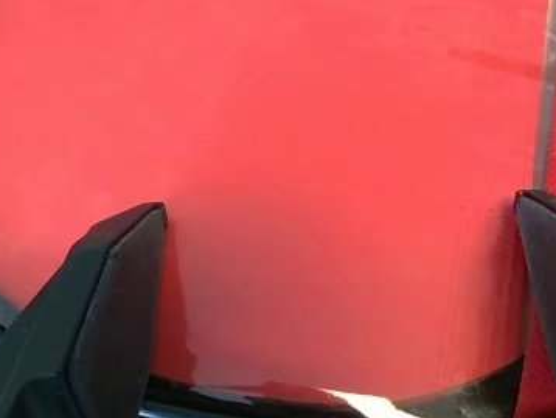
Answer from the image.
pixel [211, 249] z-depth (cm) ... 12.3
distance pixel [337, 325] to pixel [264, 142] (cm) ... 4.3
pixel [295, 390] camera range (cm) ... 11.2
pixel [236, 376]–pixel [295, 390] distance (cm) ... 1.1
